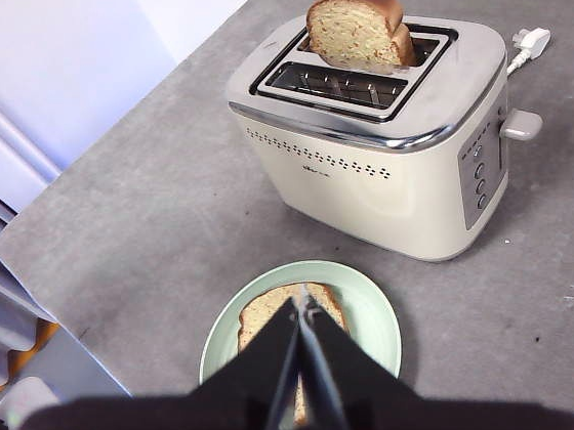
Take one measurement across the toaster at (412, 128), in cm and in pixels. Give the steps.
True size ≈ 28.5 cm
Edge pixels: (255, 50), (508, 176)
Size in pixels = sqrt((508 - 255)^2 + (176 - 50)^2) = 283 px
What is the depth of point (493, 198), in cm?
44.7
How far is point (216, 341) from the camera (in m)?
0.492
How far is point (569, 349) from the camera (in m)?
0.385
